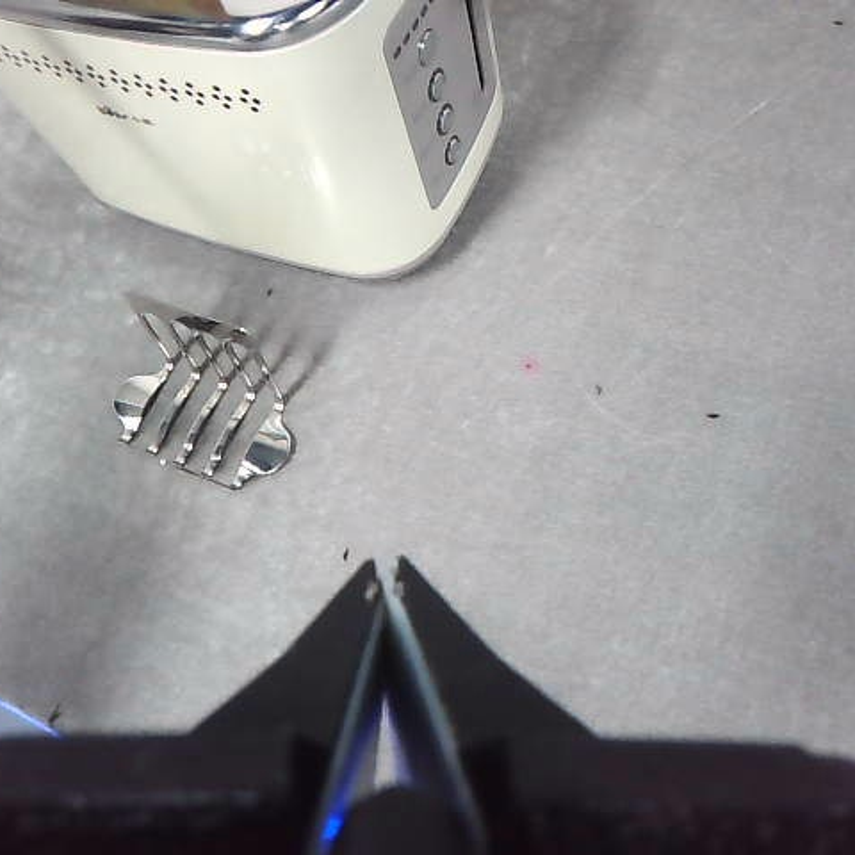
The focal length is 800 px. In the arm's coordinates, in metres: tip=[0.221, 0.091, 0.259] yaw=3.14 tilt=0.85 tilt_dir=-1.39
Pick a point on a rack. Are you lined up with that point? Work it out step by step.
Rack: at (203, 401)
Going straight down, the gripper lands at: (499, 754)
Gap right in the picture ~ -0.151 m
Gap up in the picture ~ 0.180 m
Picture right, in the arm's axes = (cos(yaw), sin(yaw)) = (cos(3.14), sin(3.14)) = (-1.000, 0.002)
Picture up, in the arm's axes = (-sin(yaw), cos(yaw)) = (-0.002, -1.000)
Move = gap right * picture right + gap up * picture up = -0.151 * (-1.000, 0.002) + 0.180 * (-0.002, -1.000) = (0.151, -0.180) m
Goal = tip + move = (0.221, 0.091) + (0.151, -0.180) = (0.372, -0.089) m
Distance to move = sqrt(0.151**2 + (-0.180)**2) = 0.235 m
Lined up (within 0.02 m)? 0.235 >= 0.02, so no
